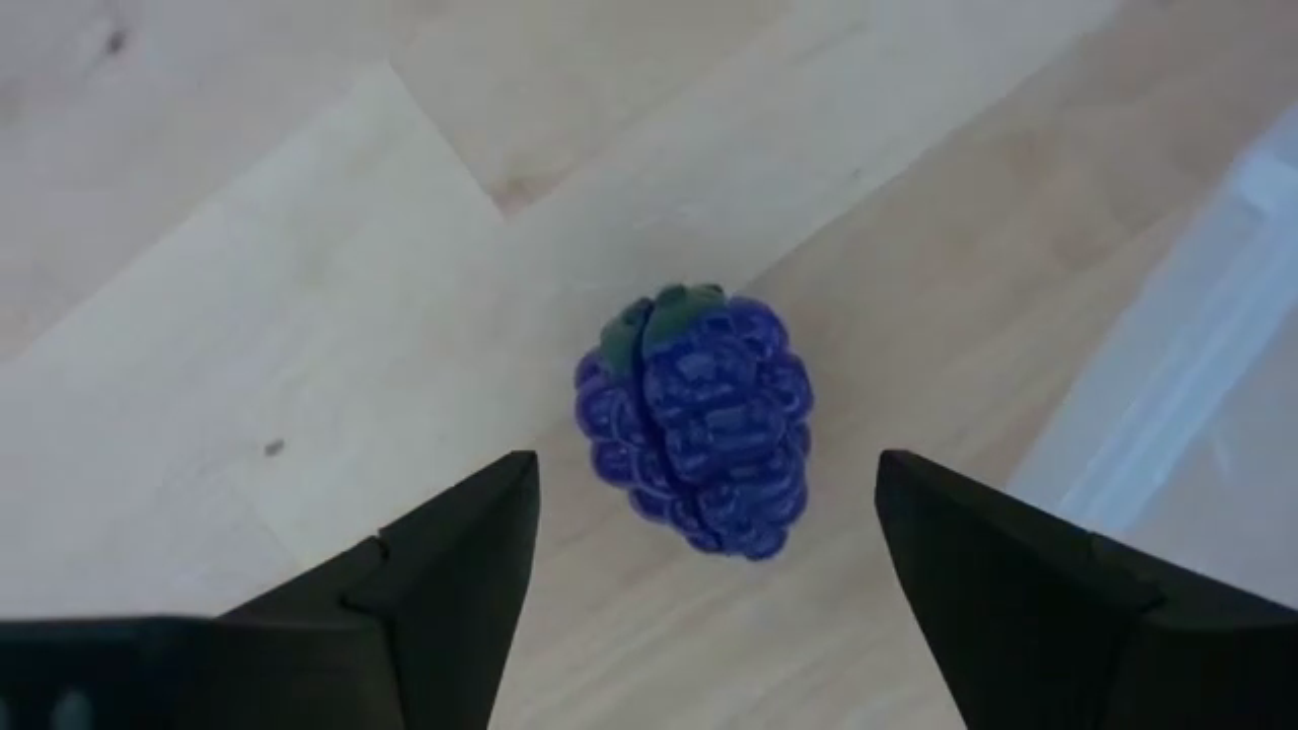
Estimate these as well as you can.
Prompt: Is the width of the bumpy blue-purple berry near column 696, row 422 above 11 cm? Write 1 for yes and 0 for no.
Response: 0

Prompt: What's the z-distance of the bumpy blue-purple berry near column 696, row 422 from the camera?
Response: Approx. 12.1 cm

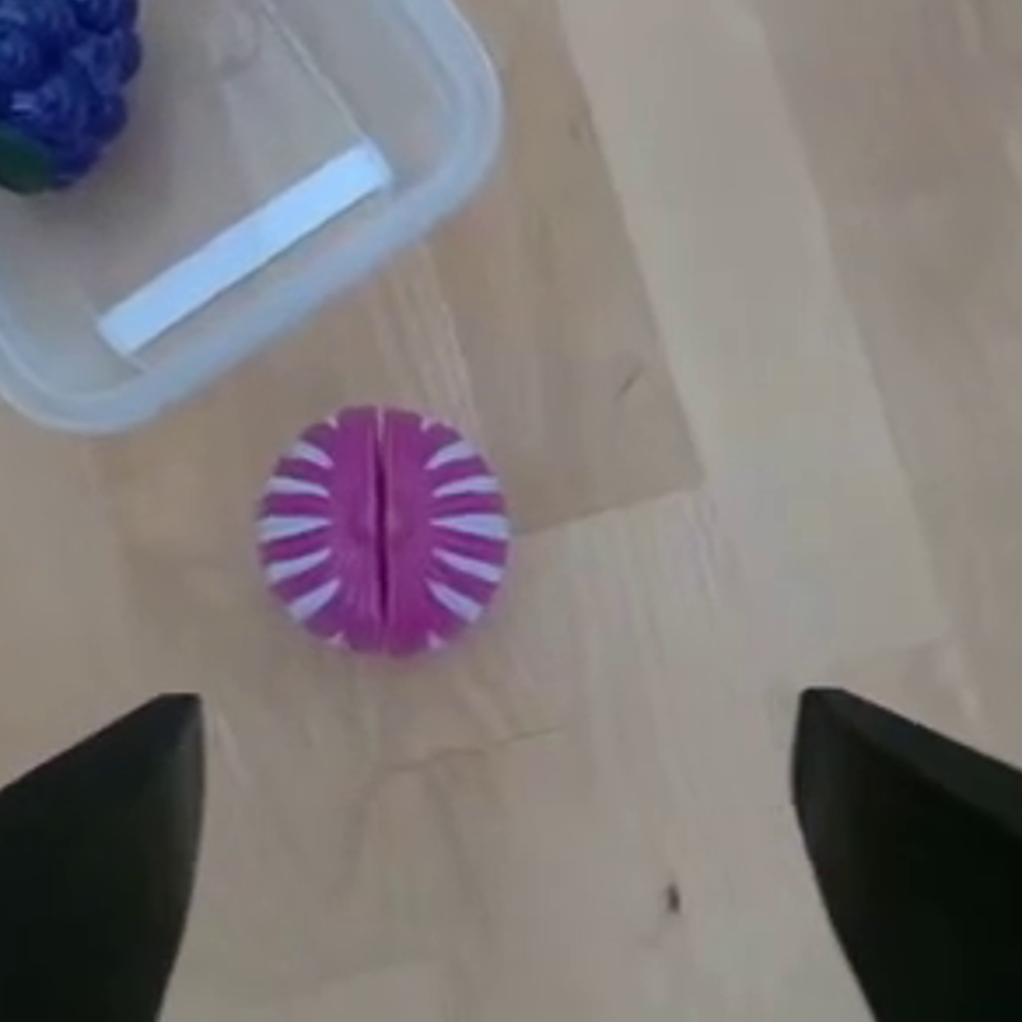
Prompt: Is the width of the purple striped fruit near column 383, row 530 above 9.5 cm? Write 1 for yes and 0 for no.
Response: 0

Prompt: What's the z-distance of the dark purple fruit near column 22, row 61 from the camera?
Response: Approx. 24.0 cm

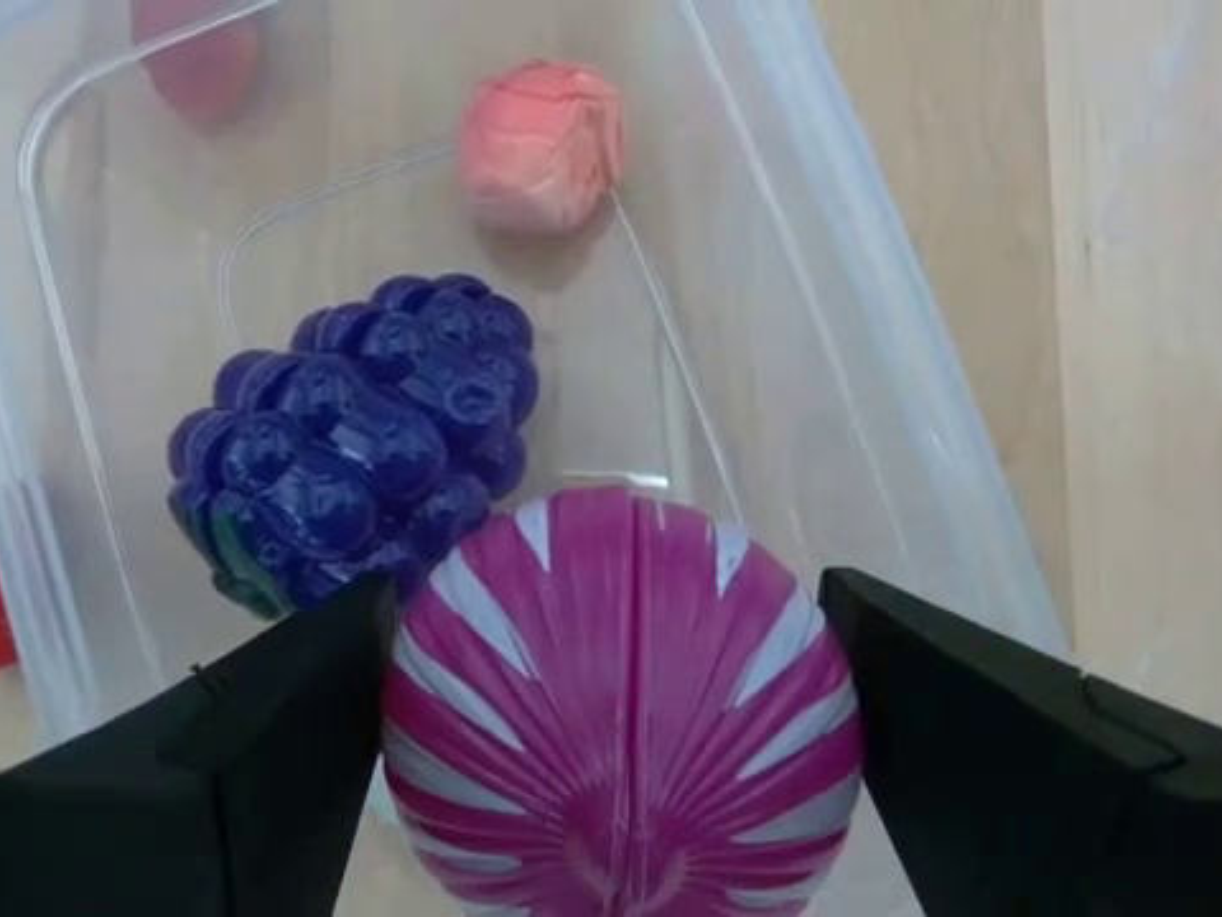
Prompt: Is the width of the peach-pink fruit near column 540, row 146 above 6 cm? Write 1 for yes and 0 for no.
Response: 0

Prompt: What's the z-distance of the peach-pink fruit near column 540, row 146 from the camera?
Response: Approx. 13.2 cm

